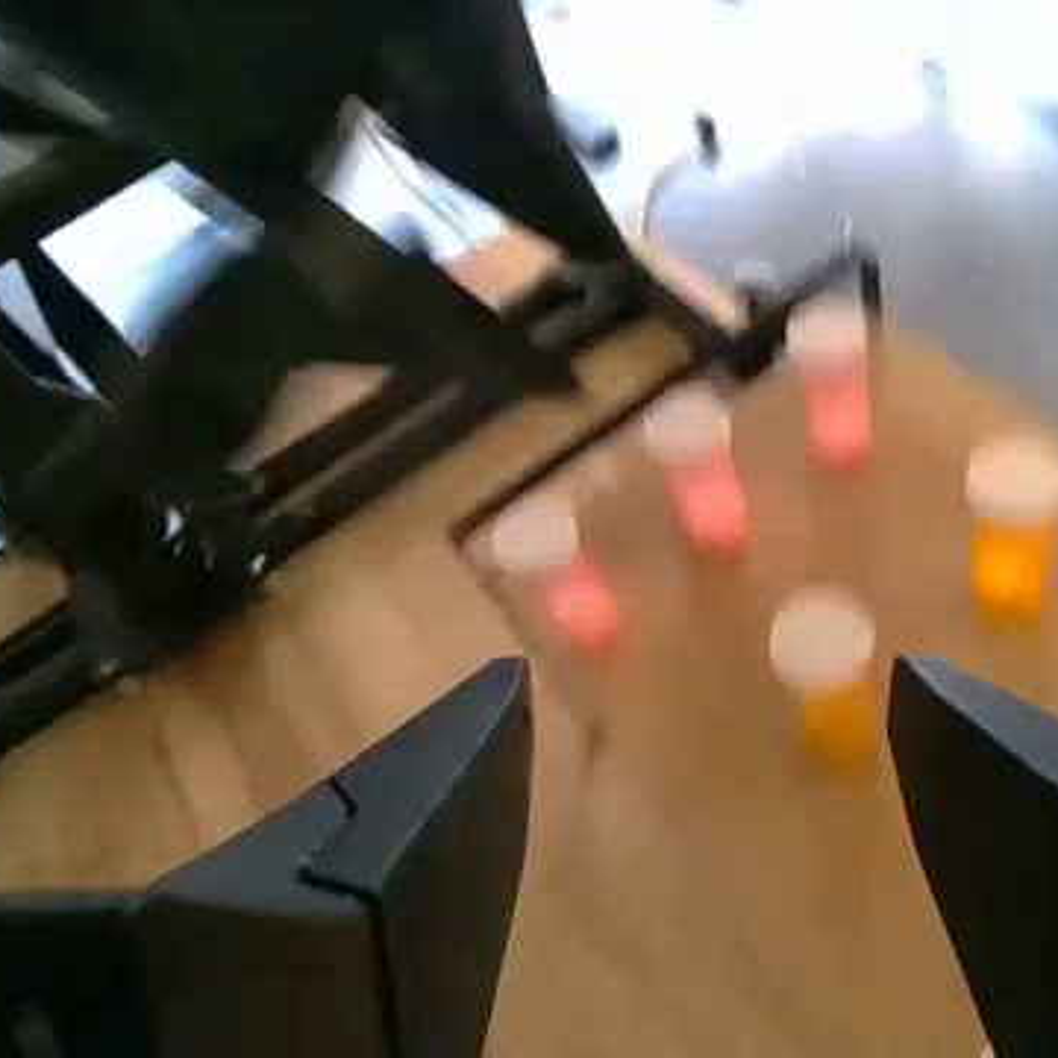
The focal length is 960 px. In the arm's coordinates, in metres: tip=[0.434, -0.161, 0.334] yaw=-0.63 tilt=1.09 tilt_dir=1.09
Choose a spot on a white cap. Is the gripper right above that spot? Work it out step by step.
White cap: pixel (824, 633)
Going straight down, the gripper lands at: (874, 1054)
Gap right in the picture ≈ 0.006 m, after correcting for the viewing angle (in raw pixels, the point is left of the landing spot)
Gap up in the picture ≈ 0.087 m
Picture right, in the arm's axes = (cos(yaw), sin(yaw)) = (cos(-0.63), sin(-0.63)) = (0.808, -0.589)
Picture up, in the arm's axes = (-sin(yaw), cos(yaw)) = (0.589, 0.808)
Move = gap right × picture right + gap up × picture up = 0.006 × (0.808, -0.589) + 0.087 × (0.589, 0.808) = (0.056, 0.067) m
Goal = tip + move = (0.434, -0.161) + (0.056, 0.067) = (0.490, -0.094) m
Length of the move = √(0.056² + 0.067²) = 0.087 m
Lined up (within 0.02 m)? 0.087 ≥ 0.02, so no
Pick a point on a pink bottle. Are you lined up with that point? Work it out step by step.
Pink bottle: pixel (686, 427)
Going straight down, the gripper lands at: (874, 1054)
Gap right in the picture ≈ -0.028 m
Gap up in the picture ≈ 0.175 m
Picture right, in the arm's axes = (cos(yaw), sin(yaw)) = (cos(-0.63), sin(-0.63)) = (0.808, -0.589)
Picture up, in the arm's axes = (-sin(yaw), cos(yaw)) = (0.589, 0.808)
Move = gap right × picture right + gap up × picture up = -0.028 × (0.808, -0.589) + 0.175 × (0.589, 0.808) = (0.080, 0.158) m
Goal = tip + move = (0.434, -0.161) + (0.080, 0.158) = (0.514, -0.003) m
Length of the move = √(0.080² + 0.158²) = 0.177 m
Lined up (within 0.02 m)? 0.177 ≥ 0.02, so no
